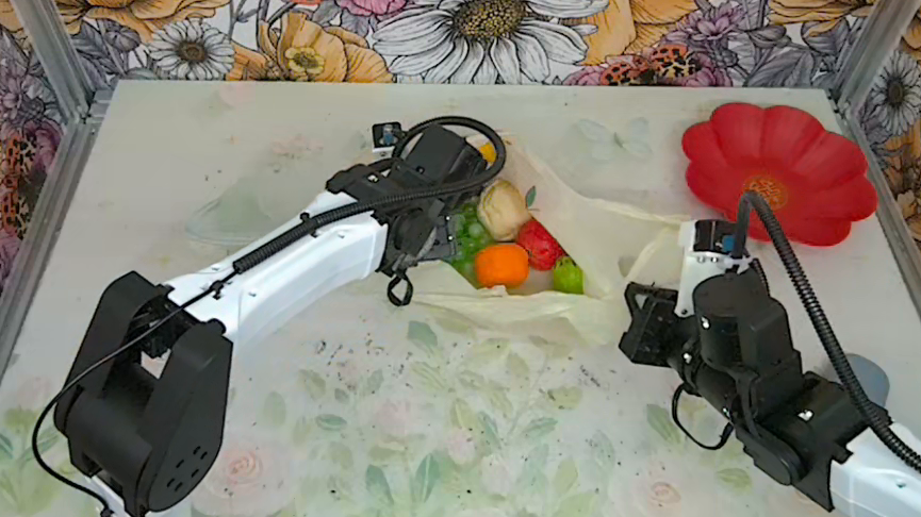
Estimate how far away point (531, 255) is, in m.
0.999
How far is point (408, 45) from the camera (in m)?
1.209
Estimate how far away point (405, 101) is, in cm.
124.8
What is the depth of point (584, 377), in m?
0.946
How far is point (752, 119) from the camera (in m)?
1.163
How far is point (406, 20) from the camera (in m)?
1.175
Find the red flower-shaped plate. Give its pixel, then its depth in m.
(810, 180), 1.137 m
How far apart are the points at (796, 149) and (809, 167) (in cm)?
3.1
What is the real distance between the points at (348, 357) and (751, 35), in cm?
75.8
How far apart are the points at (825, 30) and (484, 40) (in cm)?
50.6
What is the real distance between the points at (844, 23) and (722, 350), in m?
0.763
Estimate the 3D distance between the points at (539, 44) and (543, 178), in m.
0.352
